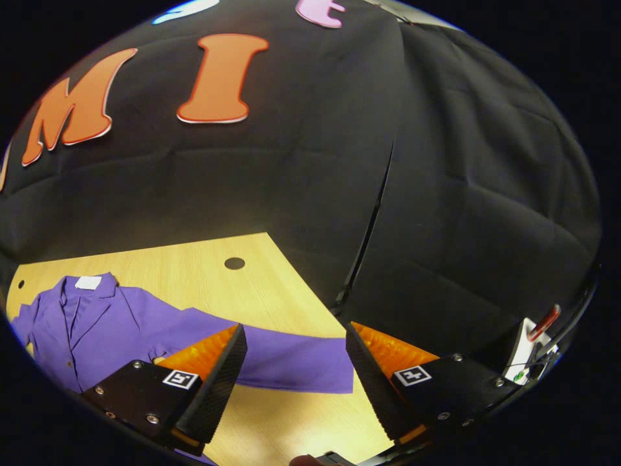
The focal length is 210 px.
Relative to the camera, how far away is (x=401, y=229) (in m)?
0.655

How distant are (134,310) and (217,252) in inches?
11.81

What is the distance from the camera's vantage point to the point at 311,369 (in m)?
0.255

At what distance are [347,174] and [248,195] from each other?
1.009 feet

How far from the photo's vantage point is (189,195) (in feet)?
1.478

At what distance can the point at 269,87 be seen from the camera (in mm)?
352

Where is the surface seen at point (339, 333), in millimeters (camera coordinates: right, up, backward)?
(58, -209, -342)

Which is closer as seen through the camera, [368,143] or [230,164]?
[230,164]

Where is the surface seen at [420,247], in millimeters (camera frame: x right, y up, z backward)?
(363, -50, -615)

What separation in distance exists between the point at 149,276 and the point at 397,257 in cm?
75.7

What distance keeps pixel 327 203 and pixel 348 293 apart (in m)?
0.487

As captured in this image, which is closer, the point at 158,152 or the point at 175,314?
the point at 175,314

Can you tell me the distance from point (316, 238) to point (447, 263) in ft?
1.502

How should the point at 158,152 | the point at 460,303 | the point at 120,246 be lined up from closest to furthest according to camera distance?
the point at 158,152
the point at 120,246
the point at 460,303

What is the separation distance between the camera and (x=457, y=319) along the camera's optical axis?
521 mm

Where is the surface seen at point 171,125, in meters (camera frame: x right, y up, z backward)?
(-0.283, 0.263, -0.309)

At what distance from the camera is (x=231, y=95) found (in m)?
0.328

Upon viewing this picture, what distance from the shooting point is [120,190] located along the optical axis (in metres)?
0.329

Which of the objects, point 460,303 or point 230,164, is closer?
point 230,164

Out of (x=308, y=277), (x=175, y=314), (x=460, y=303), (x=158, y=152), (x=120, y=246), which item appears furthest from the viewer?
(x=308, y=277)

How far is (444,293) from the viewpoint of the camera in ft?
1.846

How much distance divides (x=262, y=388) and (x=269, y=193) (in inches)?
20.42

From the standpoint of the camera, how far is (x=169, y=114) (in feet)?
0.949
